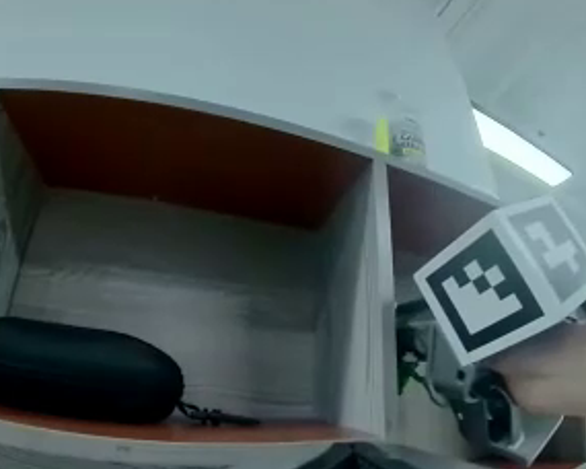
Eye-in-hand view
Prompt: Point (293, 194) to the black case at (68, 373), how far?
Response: Best guess: 0.22 m.

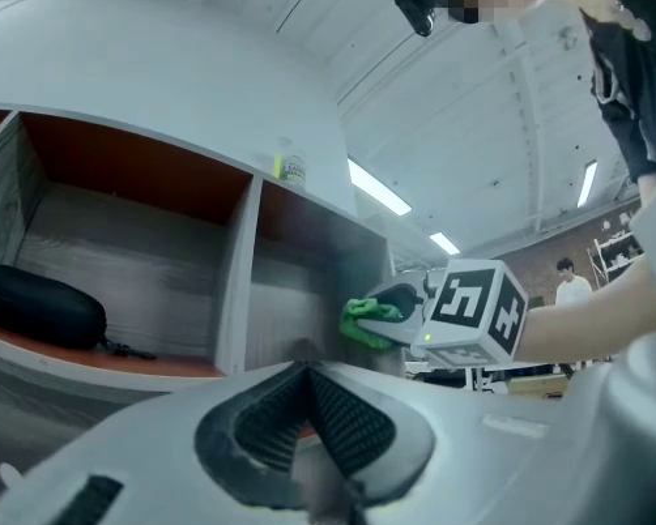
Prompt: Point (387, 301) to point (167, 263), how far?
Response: Best guess: 0.31 m.

